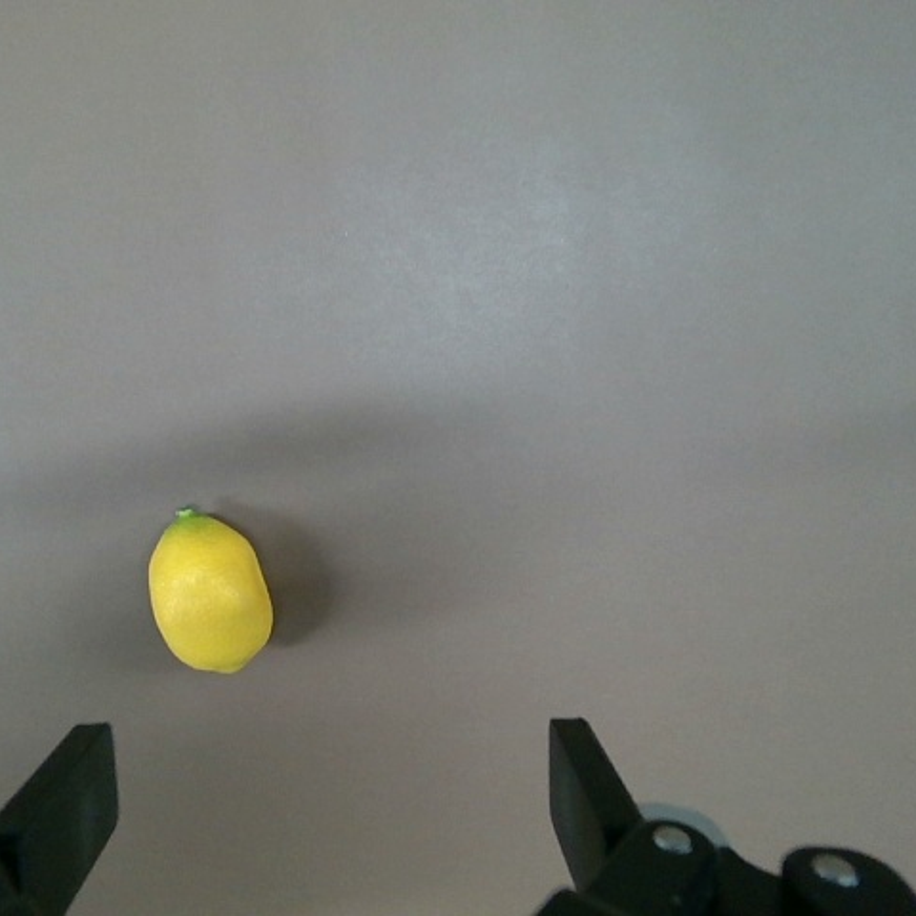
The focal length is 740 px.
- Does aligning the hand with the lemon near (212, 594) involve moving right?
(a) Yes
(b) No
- b
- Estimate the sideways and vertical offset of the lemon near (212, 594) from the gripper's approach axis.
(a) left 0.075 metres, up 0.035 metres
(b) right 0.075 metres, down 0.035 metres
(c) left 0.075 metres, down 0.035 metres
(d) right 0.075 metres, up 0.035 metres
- c
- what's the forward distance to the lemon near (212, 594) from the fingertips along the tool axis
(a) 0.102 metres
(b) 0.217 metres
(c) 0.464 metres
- b
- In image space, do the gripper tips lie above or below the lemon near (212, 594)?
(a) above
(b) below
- b
